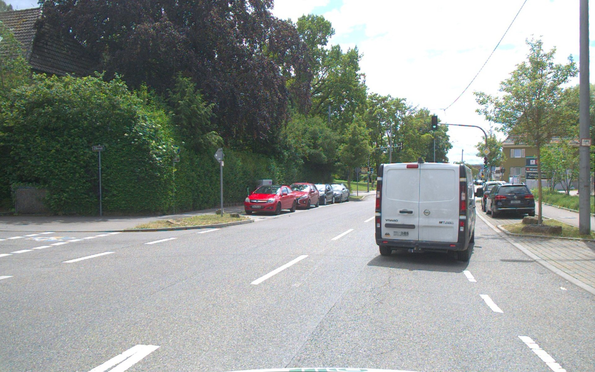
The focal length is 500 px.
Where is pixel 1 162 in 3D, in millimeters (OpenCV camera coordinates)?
(-12589, -796, 20929)

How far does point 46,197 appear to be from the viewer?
20.2 metres

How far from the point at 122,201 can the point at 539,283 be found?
57.7ft

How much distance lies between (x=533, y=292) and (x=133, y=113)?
59.6ft

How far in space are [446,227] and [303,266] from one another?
2868 millimetres

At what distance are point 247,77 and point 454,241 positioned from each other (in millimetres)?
22466

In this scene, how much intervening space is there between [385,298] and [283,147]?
32.9m

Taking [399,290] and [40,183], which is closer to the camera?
[399,290]

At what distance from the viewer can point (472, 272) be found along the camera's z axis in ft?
29.1

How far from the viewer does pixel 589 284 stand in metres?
7.77

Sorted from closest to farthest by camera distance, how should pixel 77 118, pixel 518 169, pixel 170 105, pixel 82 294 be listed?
pixel 82 294 < pixel 77 118 < pixel 170 105 < pixel 518 169

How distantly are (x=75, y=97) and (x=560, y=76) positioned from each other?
18.3 metres

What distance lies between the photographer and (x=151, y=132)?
22.4 m

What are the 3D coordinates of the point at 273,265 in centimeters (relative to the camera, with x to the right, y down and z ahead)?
(-53, 144, 922)

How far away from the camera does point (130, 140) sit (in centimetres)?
2153

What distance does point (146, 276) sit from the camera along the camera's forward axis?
8.35 meters

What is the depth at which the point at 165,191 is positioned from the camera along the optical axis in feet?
73.6

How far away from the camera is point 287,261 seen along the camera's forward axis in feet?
31.8

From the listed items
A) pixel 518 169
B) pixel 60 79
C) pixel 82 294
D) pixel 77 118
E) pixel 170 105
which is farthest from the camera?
pixel 518 169

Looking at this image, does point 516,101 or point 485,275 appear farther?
point 516,101

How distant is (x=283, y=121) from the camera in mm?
38305

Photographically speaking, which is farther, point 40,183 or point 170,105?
point 170,105

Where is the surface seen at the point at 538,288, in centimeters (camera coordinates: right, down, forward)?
(358, 153, 759)
